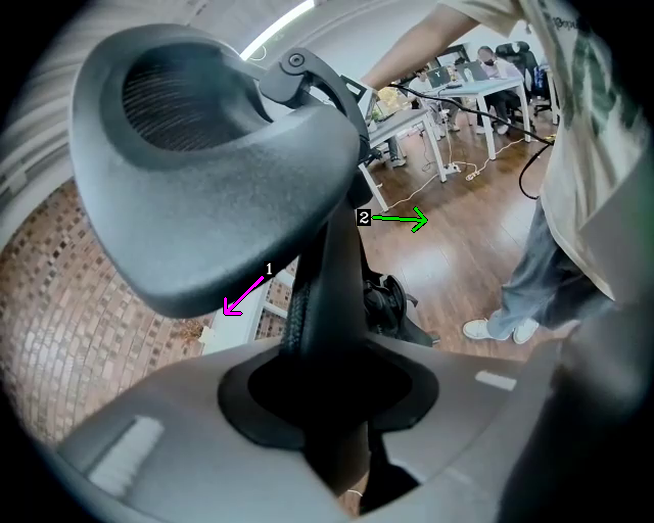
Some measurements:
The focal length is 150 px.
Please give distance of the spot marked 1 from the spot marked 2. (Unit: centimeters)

approx 168.8 centimetres

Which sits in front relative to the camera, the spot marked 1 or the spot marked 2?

Going with the spot marked 1.

